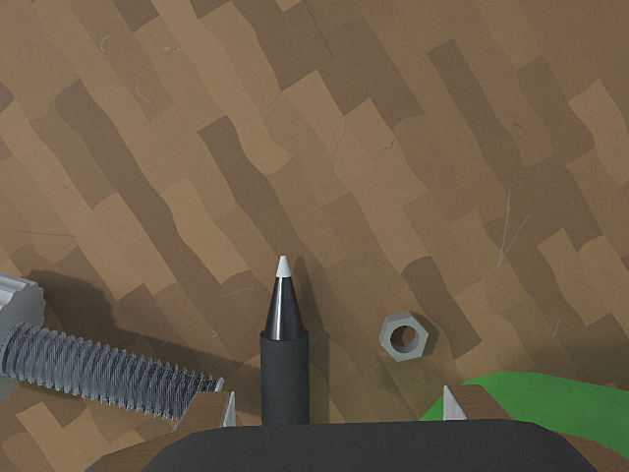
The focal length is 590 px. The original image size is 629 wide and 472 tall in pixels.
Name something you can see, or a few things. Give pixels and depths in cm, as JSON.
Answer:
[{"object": "nut", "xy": [407, 349], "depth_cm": 22.8}, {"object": "bolt", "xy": [85, 361], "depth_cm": 20.3}, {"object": "marker", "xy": [284, 357], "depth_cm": 21.5}]

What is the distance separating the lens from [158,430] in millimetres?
239

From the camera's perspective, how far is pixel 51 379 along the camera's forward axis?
20.2 centimetres

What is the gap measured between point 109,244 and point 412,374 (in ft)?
0.422

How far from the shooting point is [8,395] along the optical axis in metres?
0.218

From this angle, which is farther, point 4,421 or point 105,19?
point 4,421

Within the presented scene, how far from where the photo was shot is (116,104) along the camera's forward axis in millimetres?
219

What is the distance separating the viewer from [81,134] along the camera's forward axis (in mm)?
221

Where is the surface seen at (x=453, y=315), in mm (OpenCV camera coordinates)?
(54, 31, 231)

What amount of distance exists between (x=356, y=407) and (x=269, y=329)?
0.052 metres

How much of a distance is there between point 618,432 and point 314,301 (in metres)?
0.112

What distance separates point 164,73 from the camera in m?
0.218

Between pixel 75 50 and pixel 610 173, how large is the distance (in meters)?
0.204

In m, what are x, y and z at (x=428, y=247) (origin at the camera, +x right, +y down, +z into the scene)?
(0.044, 0.004, 0.227)

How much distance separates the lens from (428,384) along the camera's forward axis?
236mm

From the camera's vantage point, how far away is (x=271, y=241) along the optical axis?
0.745 ft

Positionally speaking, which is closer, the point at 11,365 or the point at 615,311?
the point at 11,365
